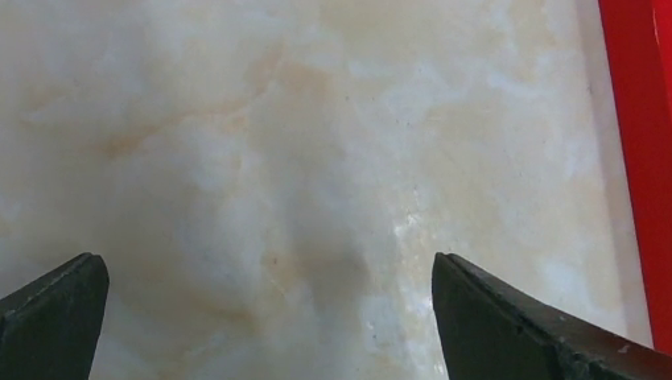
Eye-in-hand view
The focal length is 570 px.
- point column 563, row 0 range from camera: 0.207m
- distance point column 45, row 74 to point column 658, row 63: 0.188m
- depth of point column 264, row 168: 0.168m
